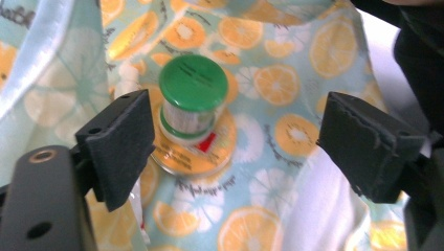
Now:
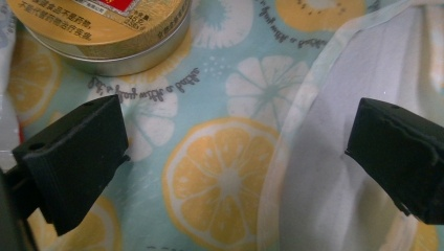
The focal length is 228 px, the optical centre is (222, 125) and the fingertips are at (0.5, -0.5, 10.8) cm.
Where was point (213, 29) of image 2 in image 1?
[241, 151]
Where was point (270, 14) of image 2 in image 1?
[272, 142]
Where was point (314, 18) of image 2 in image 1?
[296, 146]
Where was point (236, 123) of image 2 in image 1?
[255, 210]
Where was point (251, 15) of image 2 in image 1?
[262, 142]
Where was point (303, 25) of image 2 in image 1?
[290, 150]
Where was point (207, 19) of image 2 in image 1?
[238, 145]
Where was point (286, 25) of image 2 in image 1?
[281, 149]
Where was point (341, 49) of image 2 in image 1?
[310, 172]
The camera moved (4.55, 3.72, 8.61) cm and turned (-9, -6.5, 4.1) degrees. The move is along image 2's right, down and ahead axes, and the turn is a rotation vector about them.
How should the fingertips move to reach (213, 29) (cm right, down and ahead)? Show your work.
Match in image 1: (241, 151)
Lens distortion: small
Corrected for the turn = (241, 151) rotated by (9, 6.5, -4.1) degrees = (268, 113)
Shift in y = 113 - 29 = 84 px
Pixels from centre = 113 - 125 = -12 px
Depth = (focal length · move down - pixels from centre · move ahead) / shift = (228 · 3.72 - (-12) · 8.61) / 84 = (848.16 - (-103.32)) / 84 = 951.48 / 84 = 11.3 cm
Right of the camera = (x - centre x) · depth / focal length = (213 - 222) · 11.3 / 228 = -0.4 cm
Down from the camera = (y - centre y) · depth / focal length = (29 - 125) · 11.3 / 228 = -4.8 cm
From the fingertips = (right, down, depth) - fingertips = (-0.4, -4.8, 11.3) - (0.5, -0.5, 10.8) = (-0.9, -4.3, 0.5) cm
Between the fingers? no
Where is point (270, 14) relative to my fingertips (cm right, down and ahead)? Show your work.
Match in image 1: (272, 142)
Lens distortion: small
Corrected for the turn = (272, 142) rotated by (9, 6.5, -4.1) degrees = (300, 101)
Shift in y = 101 - 14 = 87 px
Pixels from centre = 101 - 125 = -24 px
Depth = (focal length · move down - pixels from centre · move ahead) / shift = (228 · 3.72 - (-24) · 8.61) / 87 = (848.16 - (-206.64)) / 87 = 1054.8 / 87 = 12.1 cm
Right of the camera = (x - centre x) · depth / focal length = (270 - 222) · 12.1 / 228 = 2.5 cm
Down from the camera = (y - centre y) · depth / focal length = (14 - 125) · 12.1 / 228 = -5.9 cm
From the fingertips = (right, down, depth) - fingertips = (2.5, -5.9, 12.1) - (0.5, -0.5, 10.8) = (2.0, -5.4, 1.3) cm
Between the fingers? no
